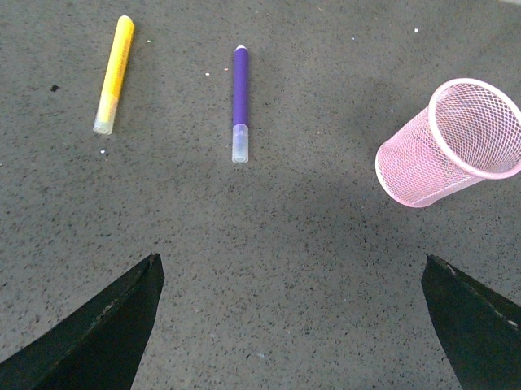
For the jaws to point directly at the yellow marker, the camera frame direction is up.
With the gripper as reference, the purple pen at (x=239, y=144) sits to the left.
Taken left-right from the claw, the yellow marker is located 145 millimeters left.
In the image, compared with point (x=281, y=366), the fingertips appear higher.
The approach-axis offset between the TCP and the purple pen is 210 millimeters.
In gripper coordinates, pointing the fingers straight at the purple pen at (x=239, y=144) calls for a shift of 28 millimeters left and 37 millimeters down.
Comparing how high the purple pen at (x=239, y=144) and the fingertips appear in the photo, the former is higher.
